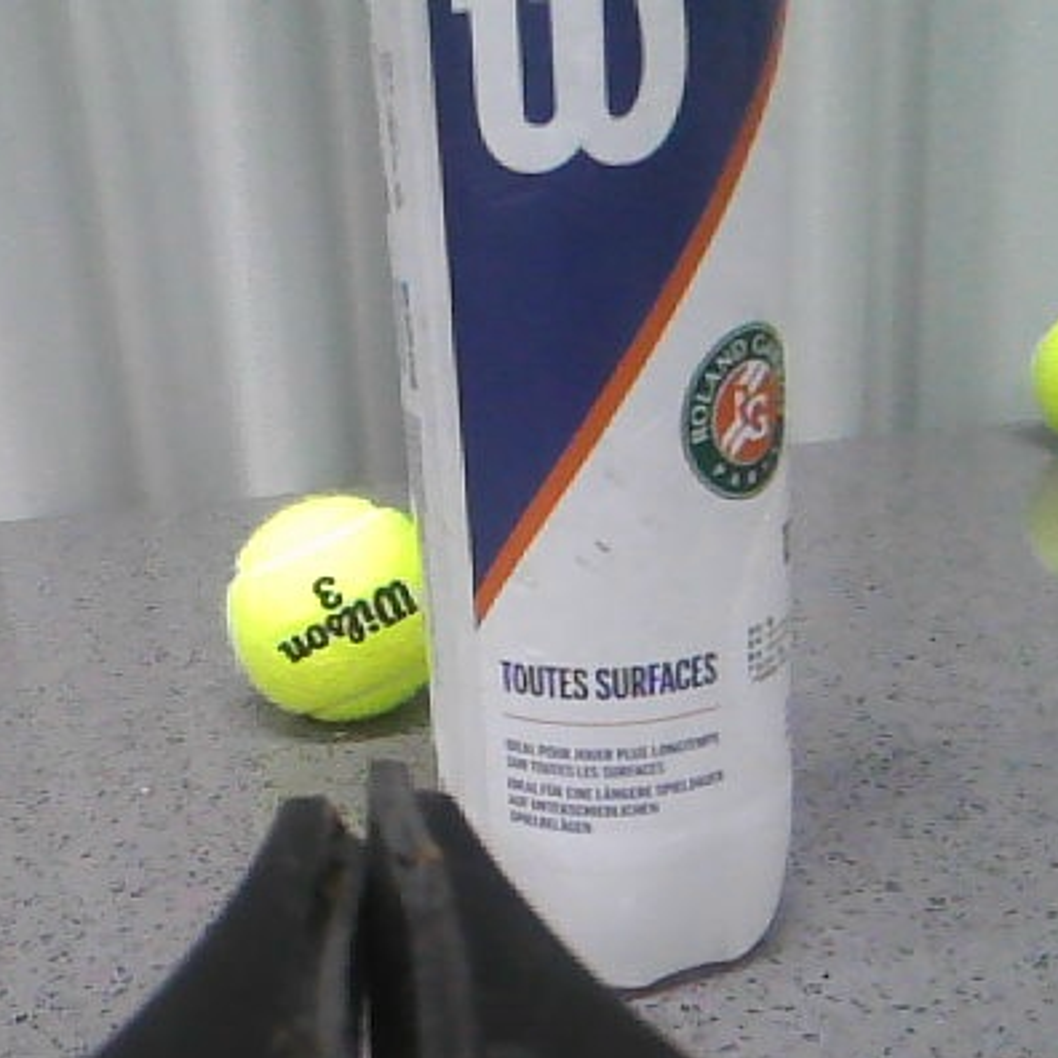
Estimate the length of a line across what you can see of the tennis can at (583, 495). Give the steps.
Real size ≈ 6.7 cm
Edge pixels: (414, 496), (786, 494)
Apparent size = √((786 − 414)² + (496 − 494)²) = 372 px
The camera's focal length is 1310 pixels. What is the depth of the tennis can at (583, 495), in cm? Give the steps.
Depth = focal length × real size / apparent size = 1310 × 6.7 / 372 = 23.6 cm
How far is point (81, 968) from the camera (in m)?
0.285
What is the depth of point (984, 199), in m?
0.641
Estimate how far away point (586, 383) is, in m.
0.217
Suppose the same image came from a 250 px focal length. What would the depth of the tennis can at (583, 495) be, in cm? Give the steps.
Depth = focal length × real size / apparent size = 250 × 6.7 / 372 = 4.5 cm
